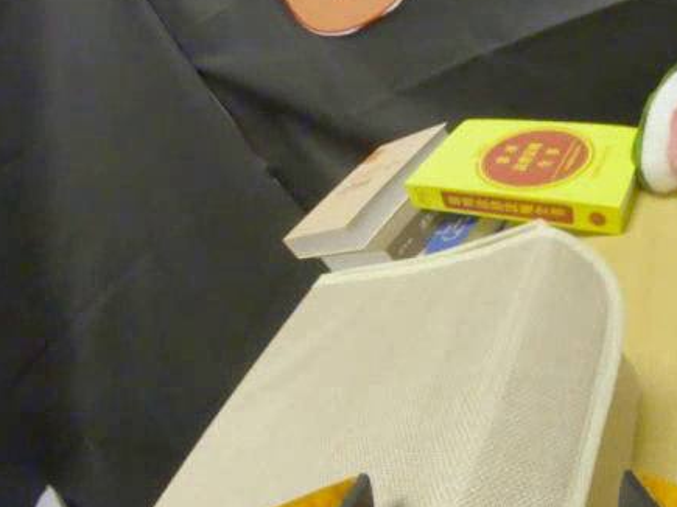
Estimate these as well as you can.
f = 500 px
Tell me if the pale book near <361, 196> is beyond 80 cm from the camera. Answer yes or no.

no

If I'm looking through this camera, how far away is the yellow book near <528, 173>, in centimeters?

52.7

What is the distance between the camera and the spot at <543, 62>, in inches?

27.3

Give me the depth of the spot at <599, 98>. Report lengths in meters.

0.675

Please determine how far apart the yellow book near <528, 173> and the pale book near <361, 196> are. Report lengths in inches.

8.6

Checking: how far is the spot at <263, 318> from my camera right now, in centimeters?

106.8

